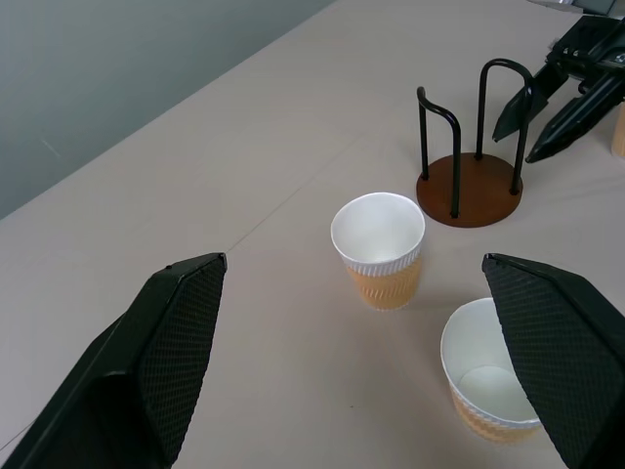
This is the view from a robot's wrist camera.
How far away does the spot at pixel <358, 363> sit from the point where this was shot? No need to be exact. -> Roughly 0.32 meters
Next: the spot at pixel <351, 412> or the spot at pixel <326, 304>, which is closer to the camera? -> The spot at pixel <351, 412>
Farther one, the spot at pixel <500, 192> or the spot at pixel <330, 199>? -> The spot at pixel <330, 199>
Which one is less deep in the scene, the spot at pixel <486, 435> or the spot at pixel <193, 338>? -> The spot at pixel <193, 338>
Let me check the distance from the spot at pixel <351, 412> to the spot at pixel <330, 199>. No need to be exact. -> Roughly 0.24 meters
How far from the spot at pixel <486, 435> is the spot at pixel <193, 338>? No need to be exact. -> Roughly 0.24 meters
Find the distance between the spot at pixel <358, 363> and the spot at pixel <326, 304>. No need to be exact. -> Roughly 0.07 meters
